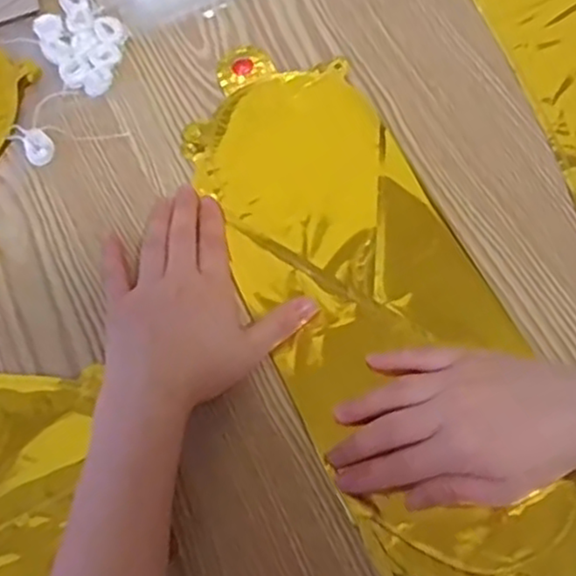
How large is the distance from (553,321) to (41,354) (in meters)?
0.316

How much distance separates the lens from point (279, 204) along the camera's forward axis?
18.36 inches

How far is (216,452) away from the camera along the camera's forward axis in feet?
1.351

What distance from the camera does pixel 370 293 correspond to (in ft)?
1.428

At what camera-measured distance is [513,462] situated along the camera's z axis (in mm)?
359

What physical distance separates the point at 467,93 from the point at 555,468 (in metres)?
0.263

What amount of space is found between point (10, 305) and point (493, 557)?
33.2 centimetres

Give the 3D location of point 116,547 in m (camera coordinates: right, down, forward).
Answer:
(-0.080, 0.122, 0.331)

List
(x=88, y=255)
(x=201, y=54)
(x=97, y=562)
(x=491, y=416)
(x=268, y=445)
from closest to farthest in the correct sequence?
(x=97, y=562), (x=491, y=416), (x=268, y=445), (x=88, y=255), (x=201, y=54)

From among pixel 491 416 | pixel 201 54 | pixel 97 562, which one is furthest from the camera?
pixel 201 54

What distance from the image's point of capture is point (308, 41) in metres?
0.516

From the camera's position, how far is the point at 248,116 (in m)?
0.494

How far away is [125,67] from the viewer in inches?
20.50

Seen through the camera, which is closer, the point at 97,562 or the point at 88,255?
the point at 97,562

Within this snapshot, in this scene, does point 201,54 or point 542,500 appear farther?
point 201,54

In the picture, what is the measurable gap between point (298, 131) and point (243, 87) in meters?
0.054

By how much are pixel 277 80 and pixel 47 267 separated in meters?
0.201

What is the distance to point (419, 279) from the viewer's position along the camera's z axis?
17.06 inches

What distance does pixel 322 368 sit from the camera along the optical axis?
1.384 ft

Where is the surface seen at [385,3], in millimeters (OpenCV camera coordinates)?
(72, -207, 523)

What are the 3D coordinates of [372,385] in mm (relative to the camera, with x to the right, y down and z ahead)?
(50, 57, 408)

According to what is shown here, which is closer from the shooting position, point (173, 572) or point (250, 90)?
point (173, 572)

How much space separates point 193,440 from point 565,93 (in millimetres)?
336
